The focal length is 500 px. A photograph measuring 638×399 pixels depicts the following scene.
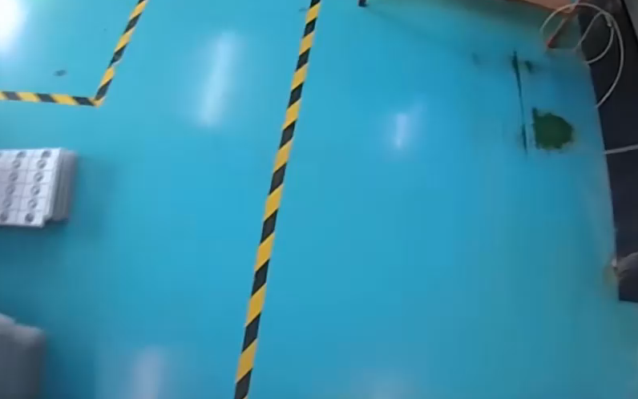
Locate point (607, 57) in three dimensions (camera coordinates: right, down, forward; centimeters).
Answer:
(113.0, -56.5, 165.1)

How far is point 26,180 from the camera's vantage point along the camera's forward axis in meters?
1.312

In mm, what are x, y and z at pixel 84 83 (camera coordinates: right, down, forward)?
(-830, -415, 1586)

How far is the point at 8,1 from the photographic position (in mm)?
1700

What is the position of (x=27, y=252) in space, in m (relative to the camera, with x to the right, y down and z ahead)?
(-0.880, 0.154, 1.302)

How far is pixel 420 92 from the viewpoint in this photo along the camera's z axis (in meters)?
1.748

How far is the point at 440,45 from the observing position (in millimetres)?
1821

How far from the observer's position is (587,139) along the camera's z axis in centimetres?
171.2

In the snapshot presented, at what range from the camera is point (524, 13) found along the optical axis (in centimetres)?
184.3

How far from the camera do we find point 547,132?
172.2 cm

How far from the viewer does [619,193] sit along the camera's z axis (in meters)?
1.476

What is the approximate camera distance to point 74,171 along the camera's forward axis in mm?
1428
